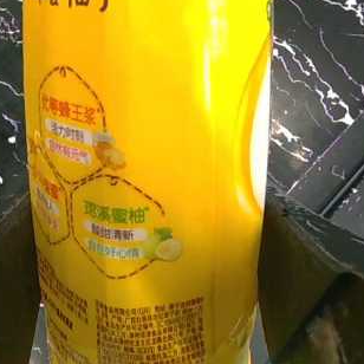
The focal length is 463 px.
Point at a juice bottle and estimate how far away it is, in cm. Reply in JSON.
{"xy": [142, 49], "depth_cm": 8.2}
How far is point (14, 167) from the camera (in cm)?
37.6
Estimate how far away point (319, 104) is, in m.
0.446
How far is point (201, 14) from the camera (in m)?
0.083
